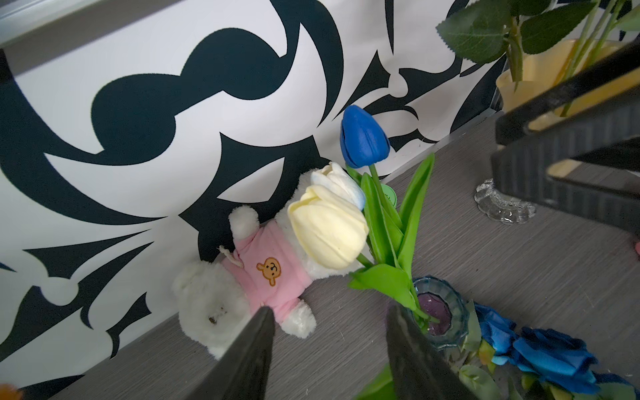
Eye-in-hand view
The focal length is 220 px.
distance from camera to the spot at pixel <515, 286>? Measure in m.
=> About 0.332 metres.
Could you check which is nearer to the camera, the spot at pixel <162, 276> or the spot at pixel <233, 66>?
=> The spot at pixel <233, 66>.
Give an estimate of the distance between the spot at pixel <515, 286> and the spot at pixel <235, 349>. Measure in m.
=> About 0.416 metres.
Taking depth into account, what's the distance between the spot at pixel <162, 276> and the spot at pixel <264, 38>? Measure in m.
=> About 0.384 metres.
Estimate the camera's range to the spot at pixel <405, 40>. Measure in m.
=> About 0.347 metres.
What's the distance to the spot at pixel <207, 357> from the camera position? Measure in m.
=> About 0.367 metres.
What's the range from the camera to the spot at pixel <264, 38>? Measure in m.
=> About 0.255 metres.
